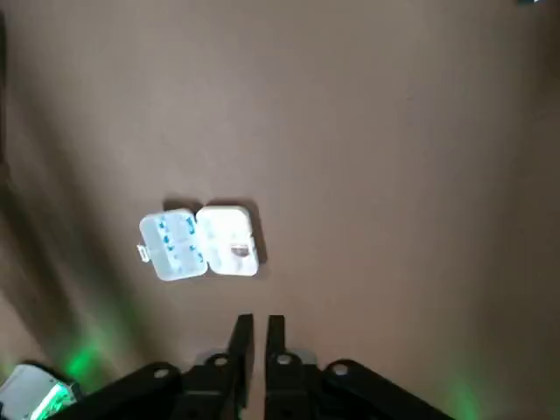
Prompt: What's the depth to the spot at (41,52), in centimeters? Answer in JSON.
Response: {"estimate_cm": 42.2}

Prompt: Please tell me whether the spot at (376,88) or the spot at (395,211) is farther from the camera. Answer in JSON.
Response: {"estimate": "spot at (395,211)"}

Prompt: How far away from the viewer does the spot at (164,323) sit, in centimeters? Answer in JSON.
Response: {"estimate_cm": 63.4}

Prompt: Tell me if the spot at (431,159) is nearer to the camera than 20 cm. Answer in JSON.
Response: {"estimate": false}

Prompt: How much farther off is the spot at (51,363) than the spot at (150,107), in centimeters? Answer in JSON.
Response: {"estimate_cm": 38.5}

